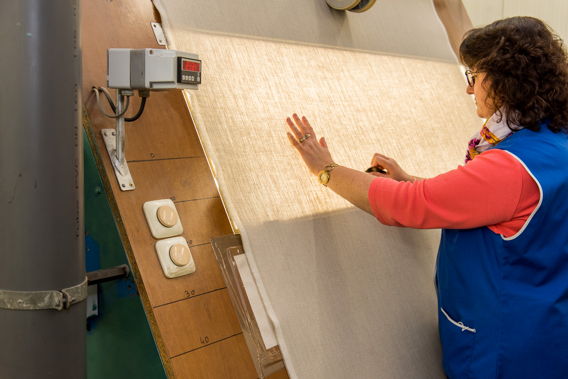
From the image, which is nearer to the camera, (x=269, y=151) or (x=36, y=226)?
(x=36, y=226)

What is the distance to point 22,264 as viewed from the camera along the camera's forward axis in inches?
28.8

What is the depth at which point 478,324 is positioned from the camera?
1.09 metres

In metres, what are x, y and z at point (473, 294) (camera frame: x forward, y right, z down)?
(1.09, 0.46, 0.25)

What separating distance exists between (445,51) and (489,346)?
1253 millimetres

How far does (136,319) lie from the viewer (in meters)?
1.04

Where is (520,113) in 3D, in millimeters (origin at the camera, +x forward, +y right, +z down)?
(1056, 549, -177)

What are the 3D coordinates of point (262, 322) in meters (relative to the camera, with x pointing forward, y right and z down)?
(1.03, -0.05, 0.30)

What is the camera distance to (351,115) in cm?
141

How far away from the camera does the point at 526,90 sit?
1.06 meters

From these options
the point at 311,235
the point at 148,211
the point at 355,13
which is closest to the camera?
the point at 148,211

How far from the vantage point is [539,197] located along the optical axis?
38.0 inches

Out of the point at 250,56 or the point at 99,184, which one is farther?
the point at 250,56

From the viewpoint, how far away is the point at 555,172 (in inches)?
38.6

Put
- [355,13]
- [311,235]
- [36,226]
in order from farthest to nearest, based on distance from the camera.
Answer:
[355,13], [311,235], [36,226]

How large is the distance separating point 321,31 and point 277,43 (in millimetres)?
211

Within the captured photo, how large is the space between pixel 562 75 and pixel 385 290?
0.70 meters

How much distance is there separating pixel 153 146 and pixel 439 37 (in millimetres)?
1384

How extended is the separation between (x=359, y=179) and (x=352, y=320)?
0.36 meters

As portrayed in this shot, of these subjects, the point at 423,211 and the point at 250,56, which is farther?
the point at 250,56

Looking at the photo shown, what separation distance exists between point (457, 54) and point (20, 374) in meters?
1.89

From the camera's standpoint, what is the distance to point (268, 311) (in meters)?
1.03

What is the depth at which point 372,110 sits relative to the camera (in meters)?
1.49
